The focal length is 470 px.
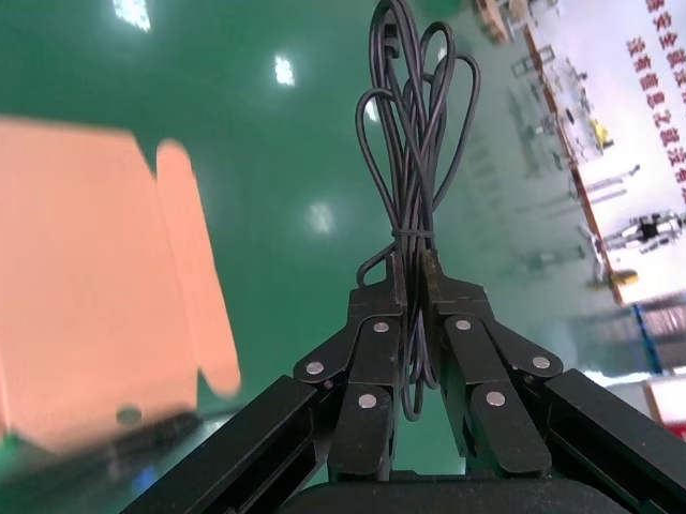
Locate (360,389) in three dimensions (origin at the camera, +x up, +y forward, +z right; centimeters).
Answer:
(-2.6, 9.2, 0.4)

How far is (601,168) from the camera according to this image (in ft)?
12.856

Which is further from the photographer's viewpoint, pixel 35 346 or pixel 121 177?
pixel 121 177

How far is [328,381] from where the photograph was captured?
0.098 m

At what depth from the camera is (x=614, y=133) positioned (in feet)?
12.632

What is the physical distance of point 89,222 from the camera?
466mm

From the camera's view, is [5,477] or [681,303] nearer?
[5,477]

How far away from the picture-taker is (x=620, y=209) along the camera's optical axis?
3.855m

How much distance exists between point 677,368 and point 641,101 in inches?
89.94

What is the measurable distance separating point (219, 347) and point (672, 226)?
4.277 meters

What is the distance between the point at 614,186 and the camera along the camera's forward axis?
3863 mm

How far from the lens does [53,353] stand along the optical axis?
0.418 metres

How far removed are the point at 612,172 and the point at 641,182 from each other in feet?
0.804

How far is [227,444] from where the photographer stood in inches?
3.22

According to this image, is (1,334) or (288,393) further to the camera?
(1,334)

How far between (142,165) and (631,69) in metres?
4.470

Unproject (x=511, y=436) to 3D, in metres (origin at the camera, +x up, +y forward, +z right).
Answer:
(-0.031, 0.077, 0.029)
